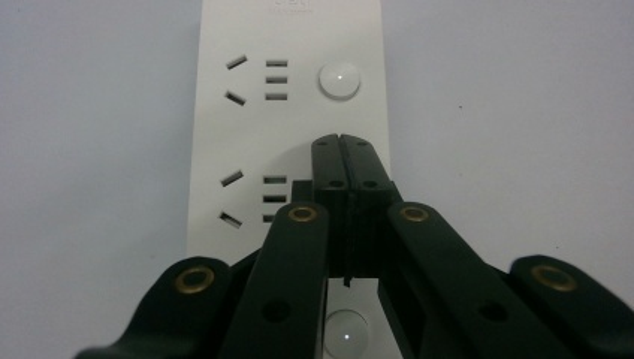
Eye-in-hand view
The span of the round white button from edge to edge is 14 mm.
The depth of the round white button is 114 mm.
